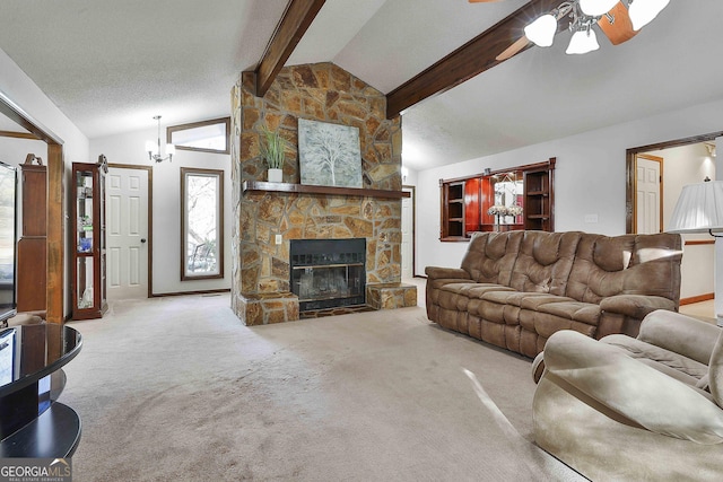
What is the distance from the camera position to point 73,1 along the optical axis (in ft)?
8.41

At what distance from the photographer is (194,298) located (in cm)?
584

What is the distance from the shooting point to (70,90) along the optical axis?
3842 millimetres

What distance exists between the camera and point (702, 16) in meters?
3.14

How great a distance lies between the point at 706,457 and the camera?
1.28 m

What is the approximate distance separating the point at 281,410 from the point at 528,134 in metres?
5.26

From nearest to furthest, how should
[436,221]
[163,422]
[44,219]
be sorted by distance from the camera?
[163,422], [44,219], [436,221]

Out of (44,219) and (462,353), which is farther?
(44,219)

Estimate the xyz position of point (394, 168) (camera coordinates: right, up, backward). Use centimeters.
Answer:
(47, 102, -552)

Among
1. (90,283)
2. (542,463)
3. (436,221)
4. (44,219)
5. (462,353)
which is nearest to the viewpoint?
(542,463)

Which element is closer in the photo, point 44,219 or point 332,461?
point 332,461

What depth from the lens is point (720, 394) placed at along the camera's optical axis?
120 cm

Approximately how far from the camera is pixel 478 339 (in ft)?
11.8

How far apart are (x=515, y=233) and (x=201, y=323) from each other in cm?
350

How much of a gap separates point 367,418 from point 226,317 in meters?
2.97

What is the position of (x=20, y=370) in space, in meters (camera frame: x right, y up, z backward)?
(-1.19, -0.45, -1.36)

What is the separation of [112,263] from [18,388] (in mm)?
5130

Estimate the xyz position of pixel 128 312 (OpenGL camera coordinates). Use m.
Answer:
(-2.92, -0.89, -4.89)

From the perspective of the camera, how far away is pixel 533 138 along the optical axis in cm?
584

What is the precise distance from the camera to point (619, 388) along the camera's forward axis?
1.40 m

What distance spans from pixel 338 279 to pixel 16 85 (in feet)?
12.0

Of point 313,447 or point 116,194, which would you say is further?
point 116,194

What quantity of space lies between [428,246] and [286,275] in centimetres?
425
